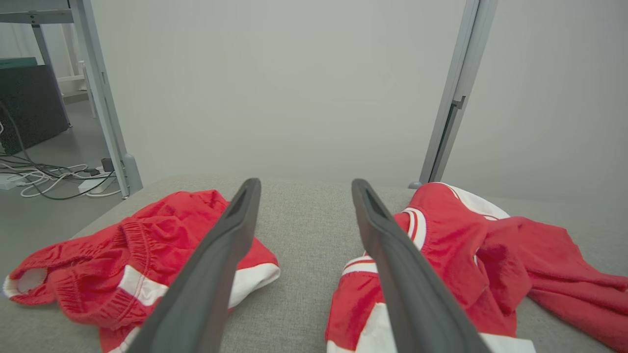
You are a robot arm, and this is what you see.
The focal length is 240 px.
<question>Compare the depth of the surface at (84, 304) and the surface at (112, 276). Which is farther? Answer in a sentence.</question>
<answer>Of the surface at (84, 304) and the surface at (112, 276), the one farther from the camera is the surface at (112, 276).</answer>
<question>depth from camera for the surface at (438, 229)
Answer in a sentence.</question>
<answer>Along the camera's viewing axis, the surface at (438, 229) is 261 mm out.</answer>
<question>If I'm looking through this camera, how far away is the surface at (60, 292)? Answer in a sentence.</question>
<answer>The surface at (60, 292) has a depth from the camera of 178 mm.</answer>
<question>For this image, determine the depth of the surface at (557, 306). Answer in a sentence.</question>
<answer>Seen from the camera, the surface at (557, 306) lies at a depth of 209 mm.</answer>
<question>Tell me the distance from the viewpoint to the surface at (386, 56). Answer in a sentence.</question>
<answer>Measured from the camera, the surface at (386, 56) is 596 mm away.</answer>
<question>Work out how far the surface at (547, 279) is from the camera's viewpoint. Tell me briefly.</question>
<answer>The surface at (547, 279) sits 227 mm from the camera.</answer>
